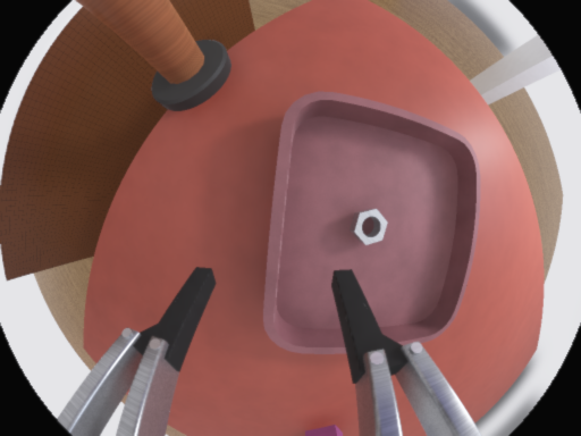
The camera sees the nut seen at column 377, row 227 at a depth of 14.7 centimetres.
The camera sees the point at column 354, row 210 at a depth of 15.3 centimetres.
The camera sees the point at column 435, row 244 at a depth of 15.4 centimetres.
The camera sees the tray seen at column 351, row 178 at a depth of 15.2 centimetres.
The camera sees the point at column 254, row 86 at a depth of 15.1 centimetres.
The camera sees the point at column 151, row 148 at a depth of 15.5 centimetres.
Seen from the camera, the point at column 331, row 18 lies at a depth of 14.4 centimetres.
